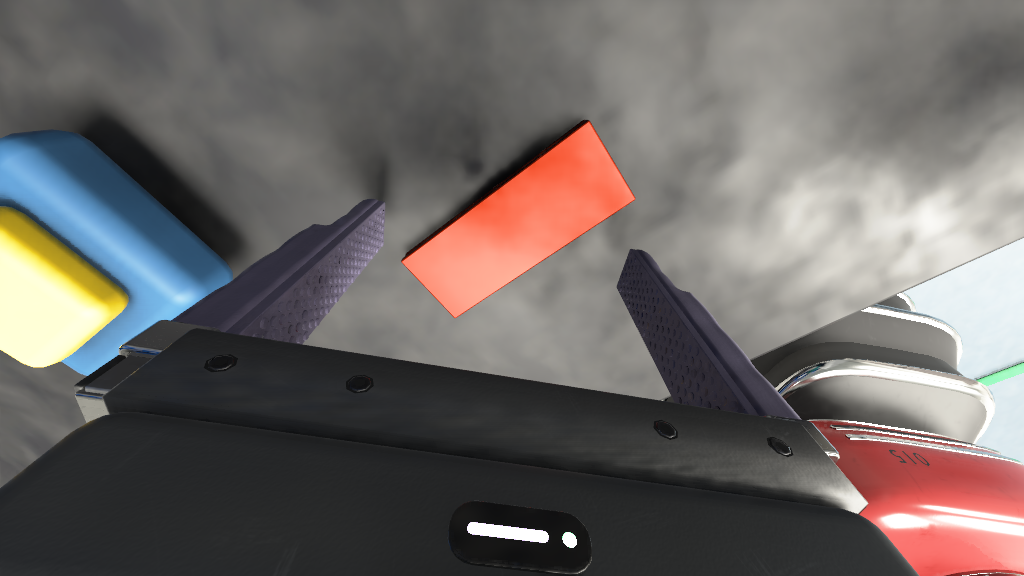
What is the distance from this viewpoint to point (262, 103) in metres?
0.202

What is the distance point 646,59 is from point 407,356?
232 millimetres

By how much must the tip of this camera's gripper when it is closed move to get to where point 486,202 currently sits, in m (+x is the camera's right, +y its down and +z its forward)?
(-0.011, -0.025, 0.006)

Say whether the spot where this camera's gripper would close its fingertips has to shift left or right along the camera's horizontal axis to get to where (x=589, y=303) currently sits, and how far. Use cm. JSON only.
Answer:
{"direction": "right", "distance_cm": 5.4}

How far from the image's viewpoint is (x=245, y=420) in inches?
2.37

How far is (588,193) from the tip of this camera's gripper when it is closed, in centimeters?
5.3

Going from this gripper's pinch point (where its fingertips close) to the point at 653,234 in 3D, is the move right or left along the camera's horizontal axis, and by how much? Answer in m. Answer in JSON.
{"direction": "right", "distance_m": 0.088}

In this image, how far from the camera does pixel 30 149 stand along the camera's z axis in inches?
6.39

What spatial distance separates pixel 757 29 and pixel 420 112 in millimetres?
170

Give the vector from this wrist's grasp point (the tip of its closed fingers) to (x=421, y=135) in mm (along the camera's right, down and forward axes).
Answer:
(-46, -60, 2)

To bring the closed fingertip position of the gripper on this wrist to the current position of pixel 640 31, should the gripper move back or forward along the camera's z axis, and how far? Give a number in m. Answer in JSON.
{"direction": "back", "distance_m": 0.020}

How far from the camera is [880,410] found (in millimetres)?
486

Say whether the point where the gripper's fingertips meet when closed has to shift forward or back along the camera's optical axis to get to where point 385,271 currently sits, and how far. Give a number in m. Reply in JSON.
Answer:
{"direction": "forward", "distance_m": 0.040}

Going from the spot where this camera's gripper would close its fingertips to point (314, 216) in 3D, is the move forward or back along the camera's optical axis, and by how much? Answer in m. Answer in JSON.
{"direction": "forward", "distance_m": 0.023}

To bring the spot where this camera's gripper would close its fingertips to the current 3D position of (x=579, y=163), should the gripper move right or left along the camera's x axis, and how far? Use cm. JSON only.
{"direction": "right", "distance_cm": 3.8}

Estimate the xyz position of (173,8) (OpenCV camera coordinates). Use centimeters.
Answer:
(-15.9, -13.2, 18.3)

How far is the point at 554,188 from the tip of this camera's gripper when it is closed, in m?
0.041

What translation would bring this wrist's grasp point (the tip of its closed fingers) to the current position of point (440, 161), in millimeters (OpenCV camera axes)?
(-37, -48, 8)

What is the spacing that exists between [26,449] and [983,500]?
852mm

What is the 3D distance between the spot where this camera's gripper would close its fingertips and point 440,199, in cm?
5.2
